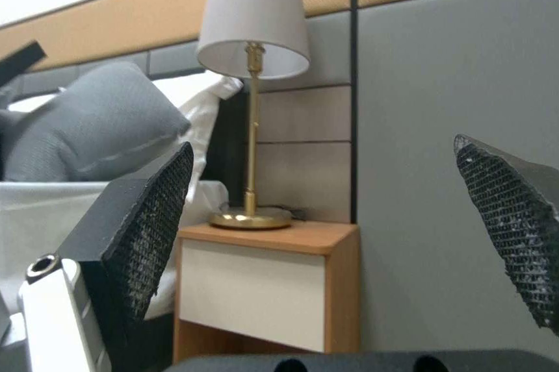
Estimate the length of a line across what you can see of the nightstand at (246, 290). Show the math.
Real span ≈ 44.4 cm
Edge pixels: (176, 293), (359, 287)
Apparent span = √((359 - 176)² + (293 - 287)²) = 183 px
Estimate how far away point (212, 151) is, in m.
0.999
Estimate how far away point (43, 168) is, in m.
0.629
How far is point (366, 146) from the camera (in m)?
0.862
